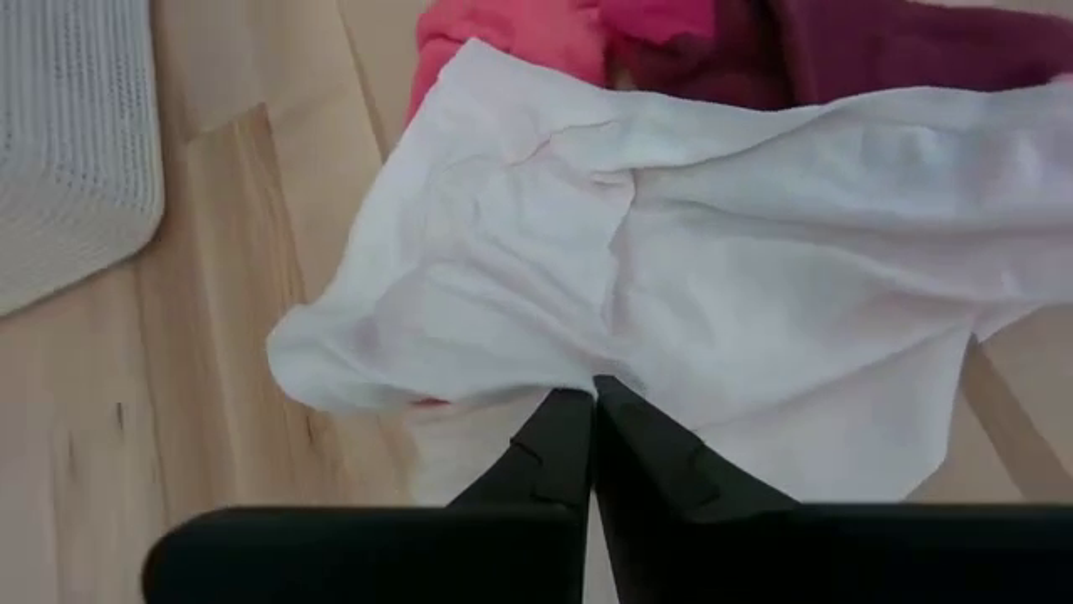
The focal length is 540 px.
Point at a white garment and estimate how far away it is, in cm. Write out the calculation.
Position in the image: (704, 319)
Endpoints: (341, 264), (1029, 313)
Size in pixels = sqrt((1029 - 341)**2 + (313 - 264)**2) = 690 px
True size ~ 19.3 cm
Distance from the camera = focal length * true size / size in pixels = 540 * 19.3 / 690 = 15.1 cm
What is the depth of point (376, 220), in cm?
17.8
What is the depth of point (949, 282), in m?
0.13
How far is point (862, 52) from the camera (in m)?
0.14
